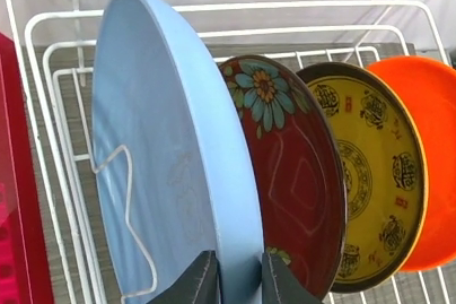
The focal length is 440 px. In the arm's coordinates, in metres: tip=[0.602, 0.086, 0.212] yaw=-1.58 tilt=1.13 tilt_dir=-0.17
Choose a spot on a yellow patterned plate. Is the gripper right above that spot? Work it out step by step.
Yellow patterned plate: pixel (374, 130)
Where the gripper would land: (238, 259)
Error right in the picture ≈ 0.107 m
Error up in the picture ≈ 0.090 m
Picture right, in the arm's axes = (cos(yaw), sin(yaw)) = (cos(-1.58), sin(-1.58)) = (-0.009, -1.000)
Picture up, in the arm's axes = (-sin(yaw), cos(yaw)) = (1.000, -0.009)
Move = error right * picture right + error up * picture up = 0.107 * (-0.009, -1.000) + 0.090 * (1.000, -0.009) = (0.089, -0.108) m
Goal = tip + move = (0.602, 0.086) + (0.089, -0.108) = (0.691, -0.022) m
Length of the move = sqrt(0.089^2 + (-0.108)^2) = 0.140 m
Lined up (within 0.02 m)? 0.140 >= 0.02, so no
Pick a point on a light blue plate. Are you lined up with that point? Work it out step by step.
Light blue plate: pixel (163, 102)
Where the gripper would land: (238, 259)
Error right in the picture ≈ -0.022 m
Error up in the picture ≈ 0.079 m
Picture right, in the arm's axes = (cos(yaw), sin(yaw)) = (cos(-1.58), sin(-1.58)) = (-0.009, -1.000)
Picture up, in the arm's axes = (-sin(yaw), cos(yaw)) = (1.000, -0.009)
Move = error right * picture right + error up * picture up = -0.022 * (-0.009, -1.000) + 0.079 * (1.000, -0.009) = (0.079, 0.021) m
Goal = tip + move = (0.602, 0.086) + (0.079, 0.021) = (0.681, 0.107) m
Length of the move = sqrt(0.079^2 + 0.021^2) = 0.082 m
Lined up (within 0.02 m)? 0.082 >= 0.02, so no
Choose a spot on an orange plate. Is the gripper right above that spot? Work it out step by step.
Orange plate: pixel (454, 119)
Where the gripper would land: (238, 259)
Error right in the picture ≈ 0.160 m
Error up in the picture ≈ 0.100 m
Picture right, in the arm's axes = (cos(yaw), sin(yaw)) = (cos(-1.58), sin(-1.58)) = (-0.009, -1.000)
Picture up, in the arm's axes = (-sin(yaw), cos(yaw)) = (1.000, -0.009)
Move = error right * picture right + error up * picture up = 0.160 * (-0.009, -1.000) + 0.100 * (1.000, -0.009) = (0.099, -0.161) m
Goal = tip + move = (0.602, 0.086) + (0.099, -0.161) = (0.701, -0.075) m
Length of the move = sqrt(0.099^2 + (-0.161)^2) = 0.189 m
Lined up (within 0.02 m)? 0.189 >= 0.02, so no
